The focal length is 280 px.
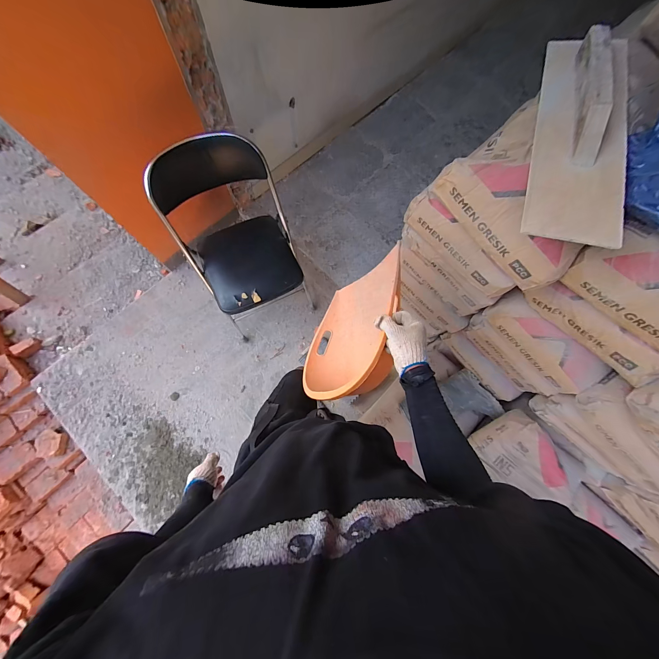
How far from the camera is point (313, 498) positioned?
27.1 centimetres

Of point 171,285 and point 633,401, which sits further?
point 171,285

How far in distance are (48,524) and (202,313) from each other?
153.9cm

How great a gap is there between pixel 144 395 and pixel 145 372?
12.5 cm

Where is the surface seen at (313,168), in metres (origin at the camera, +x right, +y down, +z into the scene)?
(-0.105, -1.058, 1.840)

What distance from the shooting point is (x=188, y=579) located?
0.629 ft

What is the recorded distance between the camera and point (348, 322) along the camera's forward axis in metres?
0.927

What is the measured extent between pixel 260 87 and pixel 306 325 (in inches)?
45.40

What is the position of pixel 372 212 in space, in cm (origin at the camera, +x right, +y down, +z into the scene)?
(28.3, -76.8, 183.3)

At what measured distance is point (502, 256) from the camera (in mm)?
652

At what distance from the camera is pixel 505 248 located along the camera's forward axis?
636mm

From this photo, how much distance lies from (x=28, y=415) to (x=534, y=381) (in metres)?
2.540

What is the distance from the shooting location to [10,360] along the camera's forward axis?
1.552m

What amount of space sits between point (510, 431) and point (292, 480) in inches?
42.75

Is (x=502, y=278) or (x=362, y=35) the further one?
(x=362, y=35)

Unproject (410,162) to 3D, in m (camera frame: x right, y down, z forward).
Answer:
(0.562, -1.160, 1.949)

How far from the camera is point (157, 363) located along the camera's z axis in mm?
1565

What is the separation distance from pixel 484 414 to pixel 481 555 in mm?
1217

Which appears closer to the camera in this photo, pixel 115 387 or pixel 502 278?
pixel 502 278

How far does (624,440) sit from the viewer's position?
0.810 m

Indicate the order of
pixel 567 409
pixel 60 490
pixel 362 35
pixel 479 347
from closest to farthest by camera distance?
1. pixel 567 409
2. pixel 479 347
3. pixel 60 490
4. pixel 362 35

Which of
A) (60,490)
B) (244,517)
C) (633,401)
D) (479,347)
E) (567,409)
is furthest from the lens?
(60,490)

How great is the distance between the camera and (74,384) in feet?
5.028
